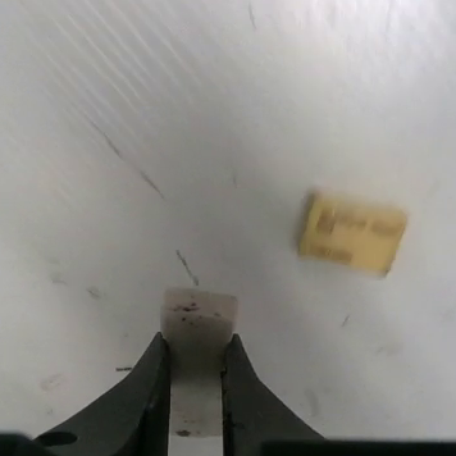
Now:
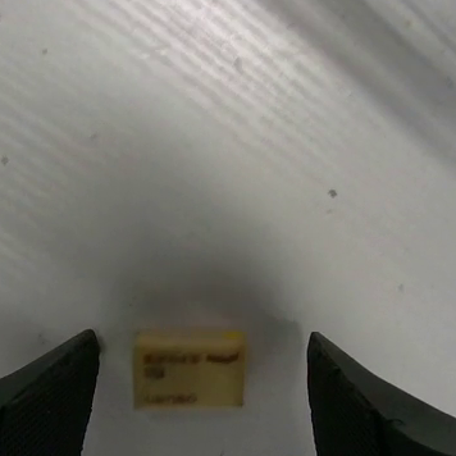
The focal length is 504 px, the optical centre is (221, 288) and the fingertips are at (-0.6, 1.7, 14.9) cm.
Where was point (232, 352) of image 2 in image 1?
[392, 228]
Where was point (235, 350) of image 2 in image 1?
[395, 227]
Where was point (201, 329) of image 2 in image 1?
[373, 203]
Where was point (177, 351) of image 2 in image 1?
[349, 215]
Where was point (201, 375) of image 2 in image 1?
[361, 240]
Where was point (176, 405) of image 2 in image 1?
[333, 260]
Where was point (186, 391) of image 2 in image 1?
[345, 249]
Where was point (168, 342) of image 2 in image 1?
[344, 206]
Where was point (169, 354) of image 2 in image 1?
[342, 215]
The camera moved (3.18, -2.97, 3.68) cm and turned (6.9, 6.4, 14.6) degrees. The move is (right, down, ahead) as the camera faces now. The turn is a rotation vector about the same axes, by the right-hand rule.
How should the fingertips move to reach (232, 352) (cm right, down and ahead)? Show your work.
In image 1: (392, 228)
Lens distortion: small
Corrected for the turn = (392, 228) rotated by (-6.9, -6.4, -14.6) degrees = (318, 257)
Parallax in y = 257 - 352 = -95 px
Pixels from centre = 257 - 288 = -31 px
Depth = (focal length × move down - pixels from centre × move ahead) / parallax = (504 × (-2.97) - (-31) × 3.68) / (-95) = (-1496.88 - (-114.08)) / (-95) = -1382.8 / (-95) = 14.6 cm
Right of the camera = (x - centre x) × depth / focal length = (232 - 221) × 14.6 / 504 = 0.3 cm
Down from the camera = (y - centre y) × depth / focal length = (352 - 288) × 14.6 / 504 = 1.9 cm
From the fingertips = (right, down, depth) - fingertips = (0.3, 1.9, 14.6) - (-0.6, 1.7, 14.9) = (0.9, 0.2, -0.3) cm
Is that point where the fingertips would close? yes
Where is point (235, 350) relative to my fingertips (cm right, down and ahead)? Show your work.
In image 1: (395, 227)
Lens distortion: small
Corrected for the turn = (395, 227) rotated by (-6.9, -6.4, -14.6) degrees = (321, 255)
Parallax in y = 255 - 350 = -95 px
Pixels from centre = 255 - 288 = -33 px
Depth = (focal length × move down - pixels from centre × move ahead) / parallax = (504 × (-2.97) - (-33) × 3.68) / (-95) = (-1496.88 - (-121.44)) / (-95) = -1375.44 / (-95) = 14.5 cm
Right of the camera = (x - centre x) × depth / focal length = (235 - 221) × 14.5 / 504 = 0.4 cm
Down from the camera = (y - centre y) × depth / focal length = (350 - 288) × 14.5 / 504 = 1.8 cm
From the fingertips = (right, down, depth) - fingertips = (0.4, 1.8, 14.5) - (-0.6, 1.7, 14.9) = (1.0, 0.1, -0.4) cm
Is that point where the fingertips would close? yes
